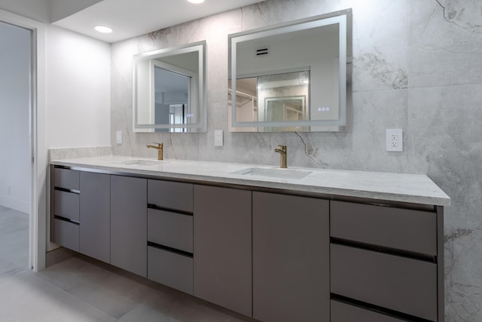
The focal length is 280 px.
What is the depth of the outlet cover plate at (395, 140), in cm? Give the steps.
Endpoints: (394, 128), (394, 152)
Physical span: about 13.2 cm
Apparent span = 152 - 128 = 24 px
Depth = focal length * physical span / apparent span = 280 * 13.2 / 24 = 154.0 cm
